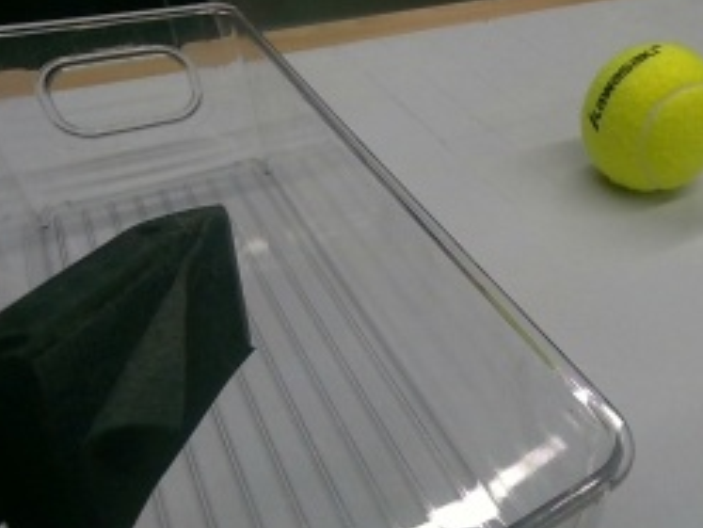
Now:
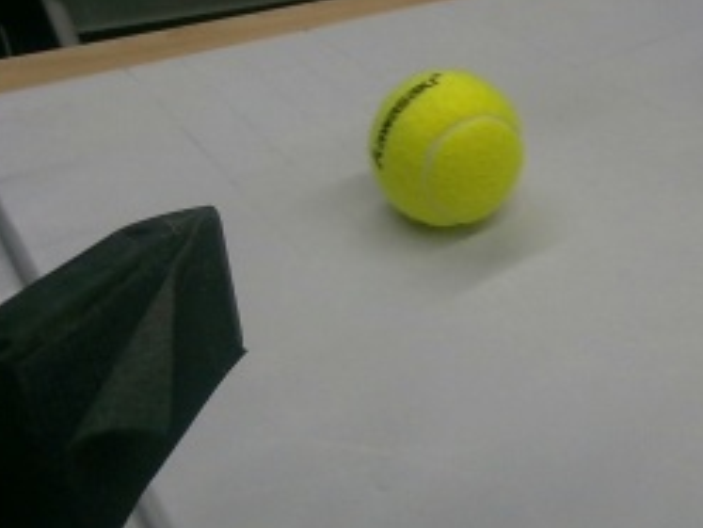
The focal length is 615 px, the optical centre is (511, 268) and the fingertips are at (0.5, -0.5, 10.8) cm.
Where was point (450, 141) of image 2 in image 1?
[670, 105]
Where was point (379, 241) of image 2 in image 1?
[582, 200]
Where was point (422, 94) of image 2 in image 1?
[644, 62]
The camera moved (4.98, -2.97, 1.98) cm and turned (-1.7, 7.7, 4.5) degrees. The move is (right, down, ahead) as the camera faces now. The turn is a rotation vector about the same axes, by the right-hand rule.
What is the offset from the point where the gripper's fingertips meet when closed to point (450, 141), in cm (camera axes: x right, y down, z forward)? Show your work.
In image 1: (670, 105)
Lens distortion: small
Corrected for the turn = (670, 105) rotated by (1.7, -7.7, -4.5) degrees = (572, 81)
Shift in x = 572 - 450 = 122 px
Pixels from centre = 572 - 511 = 61 px
Depth = (focal length * move right - pixels from centre * move ahead) / shift = (615 * 4.98 - 61 * 1.98) / 122 = (3062.7 - 120.78) / 122 = 2941.92 / 122 = 24.1 cm
Right of the camera = (x - centre x) * depth / focal length = (450 - 511) * 24.1 / 615 = -2.4 cm
Down from the camera = (y - centre y) * depth / focal length = (141 - 268) * 24.1 / 615 = -5.0 cm
Offset = (right, down, depth) - fingertips = (-2.4, -5.0, 24.1) - (0.5, -0.5, 10.8) = (-2.9, -4.5, 13.3) cm
Between the fingers? no
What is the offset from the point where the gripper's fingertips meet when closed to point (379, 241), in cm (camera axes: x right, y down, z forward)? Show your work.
In image 1: (582, 200)
Lens distortion: small
Corrected for the turn = (582, 200) rotated by (1.7, -7.7, -4.5) degrees = (493, 180)
Shift in x = 493 - 379 = 114 px
Pixels from centre = 493 - 511 = -18 px
Depth = (focal length * move right - pixels from centre * move ahead) / shift = (615 * 4.98 - (-18) * 1.98) / 114 = (3062.7 - (-35.64)) / 114 = 3098.34 / 114 = 27.2 cm
Right of the camera = (x - centre x) * depth / focal length = (379 - 511) * 27.2 / 615 = -5.8 cm
Down from the camera = (y - centre y) * depth / focal length = (241 - 268) * 27.2 / 615 = -1.2 cm
Offset = (right, down, depth) - fingertips = (-5.8, -1.2, 27.2) - (0.5, -0.5, 10.8) = (-6.3, -0.7, 16.4) cm
Between the fingers? no
